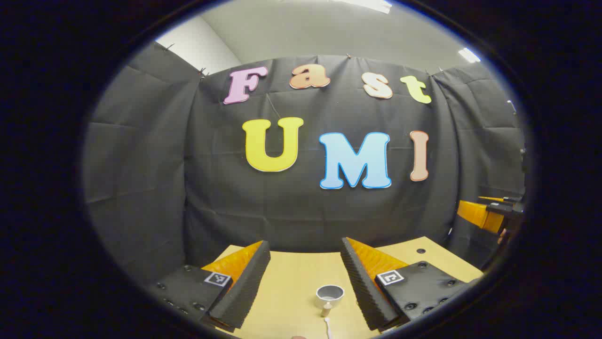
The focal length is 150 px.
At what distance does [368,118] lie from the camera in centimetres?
72.4

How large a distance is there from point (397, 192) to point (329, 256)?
532mm

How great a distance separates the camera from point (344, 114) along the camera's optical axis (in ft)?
2.401

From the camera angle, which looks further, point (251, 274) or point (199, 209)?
point (199, 209)

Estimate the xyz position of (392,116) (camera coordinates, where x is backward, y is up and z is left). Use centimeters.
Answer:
(-71.4, 36.8, -54.1)

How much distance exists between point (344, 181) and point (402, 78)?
983 millimetres

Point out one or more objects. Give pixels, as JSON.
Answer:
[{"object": "white toothbrush", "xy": [327, 321]}, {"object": "small grey cup", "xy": [329, 293]}, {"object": "wooden desktop", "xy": [291, 287]}]

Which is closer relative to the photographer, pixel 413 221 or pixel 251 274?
pixel 251 274

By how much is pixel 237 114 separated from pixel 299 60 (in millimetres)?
626

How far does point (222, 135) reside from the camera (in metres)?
0.787

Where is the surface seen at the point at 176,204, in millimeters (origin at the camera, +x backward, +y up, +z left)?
(-689, -242, 804)

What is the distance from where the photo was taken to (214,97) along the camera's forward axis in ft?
2.621

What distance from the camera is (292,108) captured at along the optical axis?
76.4cm

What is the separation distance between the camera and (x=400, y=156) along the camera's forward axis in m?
0.702

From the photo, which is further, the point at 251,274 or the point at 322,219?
the point at 322,219

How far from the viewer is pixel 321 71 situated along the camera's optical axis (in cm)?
76.5

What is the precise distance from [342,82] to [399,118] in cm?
42.3

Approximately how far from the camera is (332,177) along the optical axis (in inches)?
28.43
